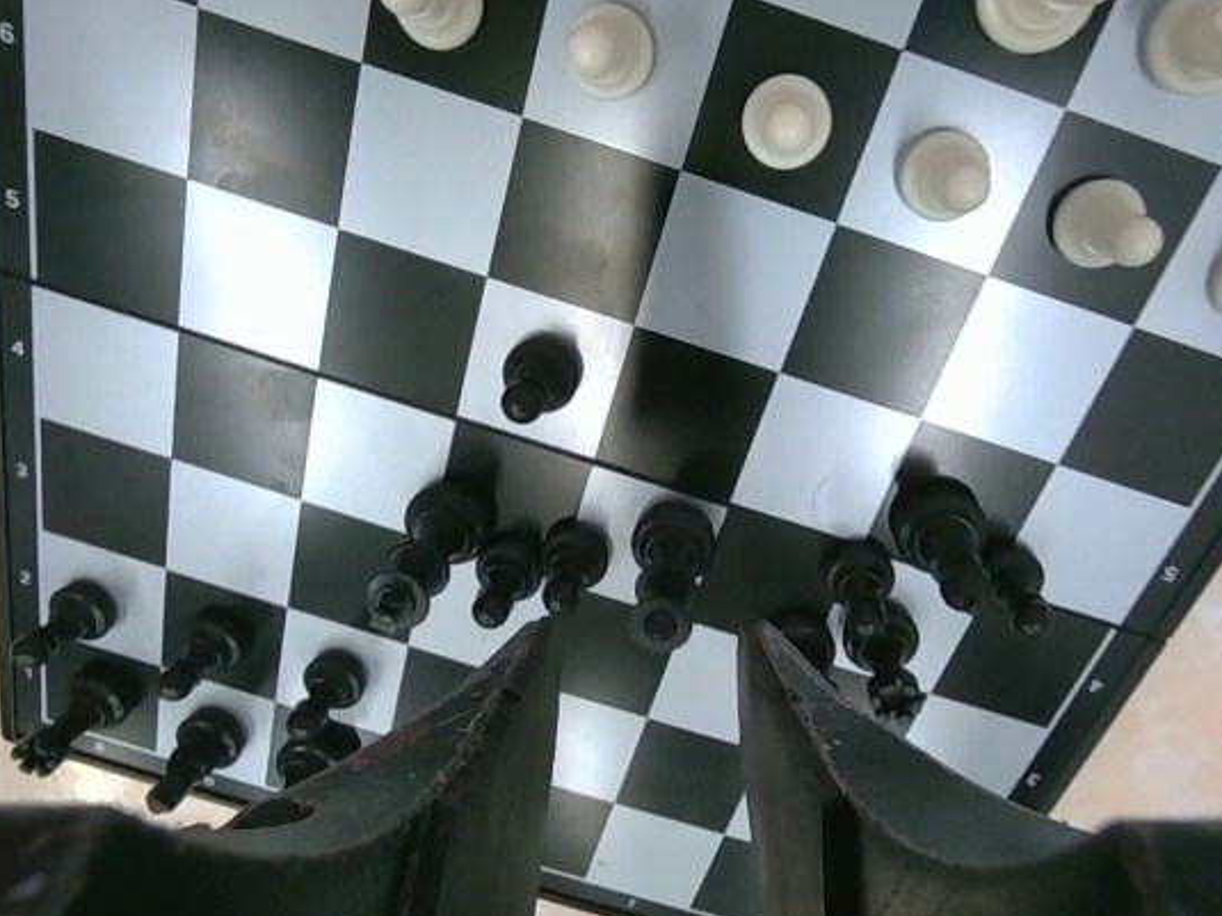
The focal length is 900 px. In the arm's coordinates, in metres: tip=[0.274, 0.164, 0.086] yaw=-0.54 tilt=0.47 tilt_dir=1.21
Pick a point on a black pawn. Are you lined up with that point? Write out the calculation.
Black pawn: pixel (81, 611)
Spot straight below the gripper: (673, 520)
Offset right in the picture: about -0.148 m
Offset up in the picture: about -0.033 m
Picture right, in the arm's axes = (cos(yaw), sin(yaw)) = (cos(-0.54), sin(-0.54)) = (0.858, -0.514)
Picture up, in the arm's axes = (-sin(yaw), cos(yaw)) = (0.514, 0.858)
Move = offset right * picture right + offset up * picture up = -0.148 * (0.858, -0.514) + (-0.033) * (0.514, 0.858) = (-0.144, 0.048) m
Goal = tip + move = (0.274, 0.164) + (-0.144, 0.048) = (0.130, 0.212) m
Distance to move = sqrt((-0.144)^2 + 0.048^2) = 0.152 m
Lined up (within 0.02 m)? 0.152 >= 0.02, so no
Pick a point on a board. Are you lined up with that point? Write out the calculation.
Board: pixel (277, 229)
Spot straight below the gripper: (673, 520)
Offset right in the picture: about -0.082 m
Offset up in the picture: about 0.058 m
Picture right, in the arm's axes = (cos(yaw), sin(yaw)) = (cos(-0.54), sin(-0.54)) = (0.858, -0.514)
Picture up, in the arm's axes = (-sin(yaw), cos(yaw)) = (0.514, 0.858)
Move = offset right * picture right + offset up * picture up = -0.082 * (0.858, -0.514) + 0.058 * (0.514, 0.858) = (-0.041, 0.092) m
Goal = tip + move = (0.274, 0.164) + (-0.041, 0.092) = (0.233, 0.256) m
Distance to move = sqrt((-0.041)^2 + 0.092^2) = 0.101 m
Lined up (within 0.02 m)? 0.101 >= 0.02, so no
